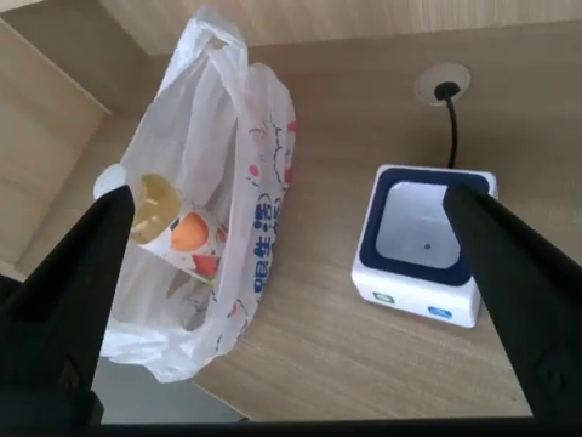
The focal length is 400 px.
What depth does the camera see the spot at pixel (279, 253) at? 0.450 meters
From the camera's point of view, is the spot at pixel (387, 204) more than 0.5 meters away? no
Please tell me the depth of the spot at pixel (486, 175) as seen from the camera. 0.329 meters
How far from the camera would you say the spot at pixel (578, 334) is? 0.077 meters
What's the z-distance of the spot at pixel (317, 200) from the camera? 0.465 meters
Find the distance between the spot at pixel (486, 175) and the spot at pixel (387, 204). 0.079 meters
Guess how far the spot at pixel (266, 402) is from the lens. 0.376 meters
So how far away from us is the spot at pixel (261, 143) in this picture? 0.427 meters
